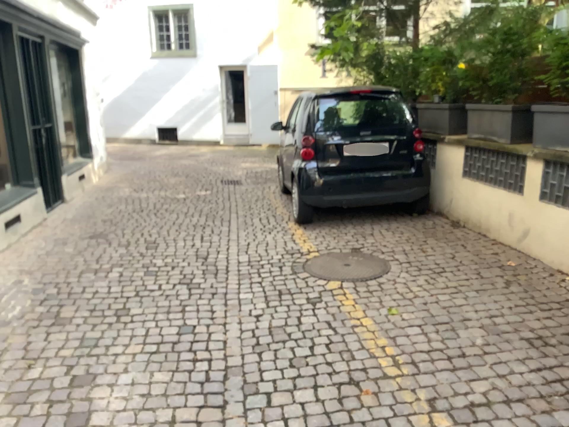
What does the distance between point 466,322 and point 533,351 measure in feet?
1.38

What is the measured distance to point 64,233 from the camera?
4848 mm

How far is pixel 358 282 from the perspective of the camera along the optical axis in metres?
3.55

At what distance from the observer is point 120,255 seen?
4172mm

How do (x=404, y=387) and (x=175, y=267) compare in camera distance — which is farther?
(x=175, y=267)

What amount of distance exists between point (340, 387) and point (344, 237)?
8.02 ft

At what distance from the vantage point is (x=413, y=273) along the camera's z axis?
3674 millimetres

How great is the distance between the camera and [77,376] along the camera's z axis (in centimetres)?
238

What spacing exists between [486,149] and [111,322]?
3703 millimetres

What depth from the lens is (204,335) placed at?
282cm

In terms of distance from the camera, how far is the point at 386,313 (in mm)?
3027

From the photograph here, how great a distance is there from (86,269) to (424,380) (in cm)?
279

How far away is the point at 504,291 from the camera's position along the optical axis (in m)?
3.26

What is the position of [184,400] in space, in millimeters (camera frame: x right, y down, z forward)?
(-453, 886, 2209)

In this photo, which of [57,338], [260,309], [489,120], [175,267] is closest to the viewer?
[57,338]

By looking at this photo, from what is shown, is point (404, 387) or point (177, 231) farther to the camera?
point (177, 231)

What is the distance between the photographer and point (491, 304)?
307 cm

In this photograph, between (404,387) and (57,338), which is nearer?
(404,387)

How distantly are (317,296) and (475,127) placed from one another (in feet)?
8.76

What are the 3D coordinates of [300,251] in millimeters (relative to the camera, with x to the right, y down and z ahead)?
(188, 348, 4309)

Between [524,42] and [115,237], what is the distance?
432 centimetres

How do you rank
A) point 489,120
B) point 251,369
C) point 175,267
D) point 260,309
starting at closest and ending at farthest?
point 251,369 → point 260,309 → point 175,267 → point 489,120

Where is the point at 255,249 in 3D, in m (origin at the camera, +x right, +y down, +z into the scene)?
(-0.23, 0.33, 4.40)
